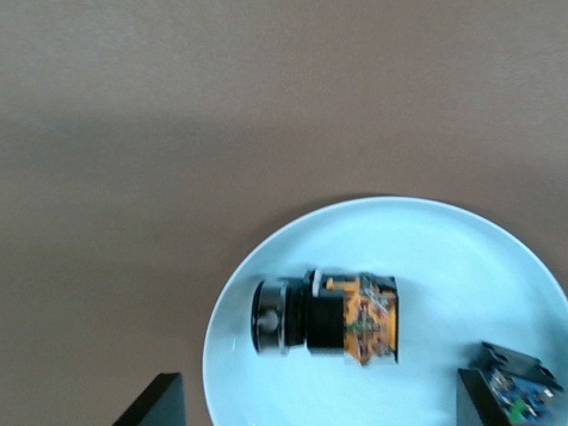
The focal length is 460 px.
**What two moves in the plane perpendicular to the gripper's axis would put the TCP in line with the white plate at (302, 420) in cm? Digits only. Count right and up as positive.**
[-1.7, -6.0]

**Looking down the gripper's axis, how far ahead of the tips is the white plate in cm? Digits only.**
7.8

